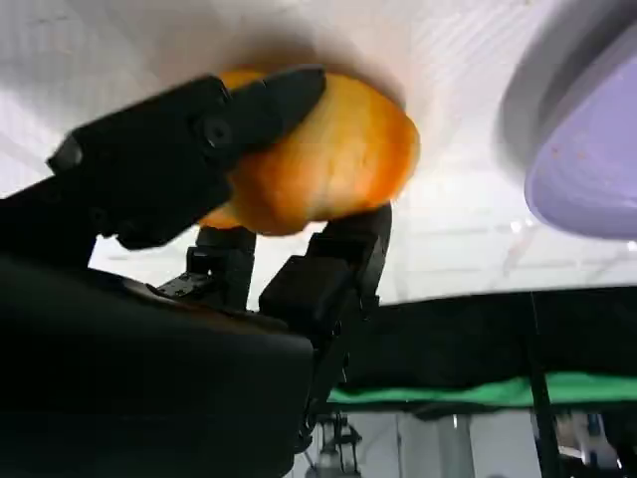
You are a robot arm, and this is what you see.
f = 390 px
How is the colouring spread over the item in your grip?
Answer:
It is uneven, with paler yellow areas blending into deeper orange patches.
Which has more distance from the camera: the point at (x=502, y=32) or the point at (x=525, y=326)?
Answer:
It's the point at (x=525, y=326).
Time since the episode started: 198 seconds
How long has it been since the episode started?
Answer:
198 seconds
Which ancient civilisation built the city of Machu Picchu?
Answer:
The Inca
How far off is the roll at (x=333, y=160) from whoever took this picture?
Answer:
It's roughly 11.7 centimetres from the lens.
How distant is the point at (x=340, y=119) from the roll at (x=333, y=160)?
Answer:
I get 1.2 centimetres.
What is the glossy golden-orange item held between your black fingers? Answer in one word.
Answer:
Bread
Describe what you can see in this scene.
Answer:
Black robotic fingers are gripping a golden-orange, bread-like item above a white surface. Part of a light purple dish or bowl is at the right. Beyond the edge of the surface there is a dark area with a green strip, and some blurry background objects.
